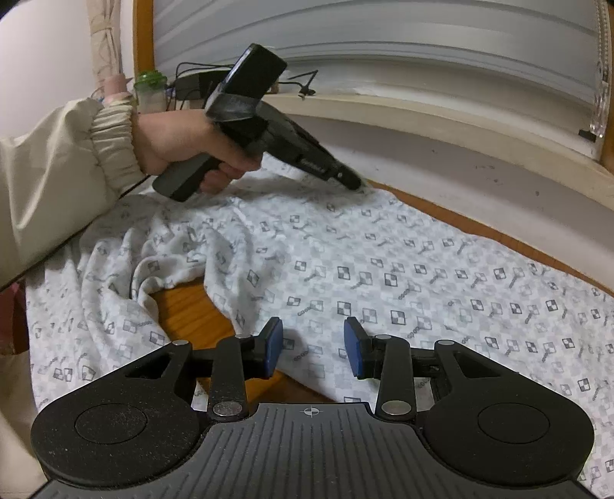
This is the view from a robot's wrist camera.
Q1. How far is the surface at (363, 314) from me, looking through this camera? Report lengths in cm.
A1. The camera is 17.7 cm from the surface at (363, 314).

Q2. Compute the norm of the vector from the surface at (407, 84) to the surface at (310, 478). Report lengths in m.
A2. approx 0.455 m

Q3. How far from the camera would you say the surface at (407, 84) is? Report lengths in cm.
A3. The camera is 35.2 cm from the surface at (407, 84).

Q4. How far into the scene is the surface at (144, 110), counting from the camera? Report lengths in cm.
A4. 60.4 cm or so.

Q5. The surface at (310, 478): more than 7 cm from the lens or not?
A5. no

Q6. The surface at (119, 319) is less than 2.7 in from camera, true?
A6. no

